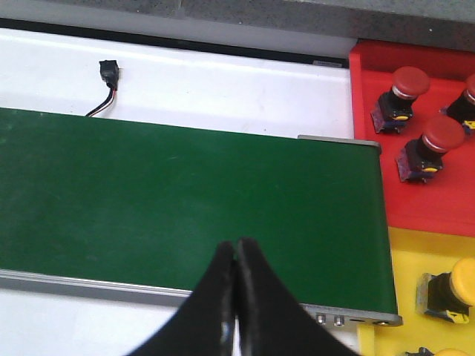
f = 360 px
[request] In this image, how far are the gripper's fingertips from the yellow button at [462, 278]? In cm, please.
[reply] 23.7 cm.
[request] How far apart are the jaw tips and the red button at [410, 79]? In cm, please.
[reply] 33.3 cm.
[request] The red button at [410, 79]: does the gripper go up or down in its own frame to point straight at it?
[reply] Up.
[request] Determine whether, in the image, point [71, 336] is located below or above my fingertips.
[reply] Below.
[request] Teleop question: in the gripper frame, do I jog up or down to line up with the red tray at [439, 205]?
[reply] Down.
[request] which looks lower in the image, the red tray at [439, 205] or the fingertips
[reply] The fingertips.
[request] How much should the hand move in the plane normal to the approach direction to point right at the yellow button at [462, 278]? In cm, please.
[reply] Right by 16.7 cm, then down by 10.3 cm.
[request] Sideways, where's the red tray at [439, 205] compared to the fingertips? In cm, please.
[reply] Right by 20.9 cm.
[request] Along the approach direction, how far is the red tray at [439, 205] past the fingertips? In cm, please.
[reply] 25.2 cm.
